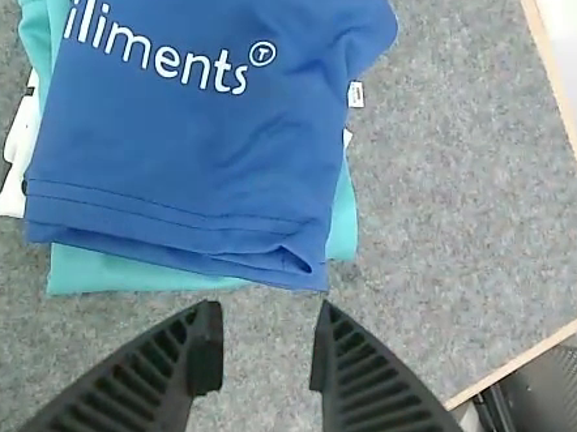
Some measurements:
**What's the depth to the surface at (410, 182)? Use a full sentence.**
The surface at (410, 182) lies at roughly 37.4 centimeters from the camera.

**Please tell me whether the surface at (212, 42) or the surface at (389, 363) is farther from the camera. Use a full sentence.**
As for the surface at (212, 42) and the surface at (389, 363), the farther away is the surface at (212, 42).

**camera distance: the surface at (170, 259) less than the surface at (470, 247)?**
Yes

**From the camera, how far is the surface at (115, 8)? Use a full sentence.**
Relative to the camera, the surface at (115, 8) sits at a depth of 24.2 centimeters.

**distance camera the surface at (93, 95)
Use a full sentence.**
The camera depth at the surface at (93, 95) is 23.7 centimeters.

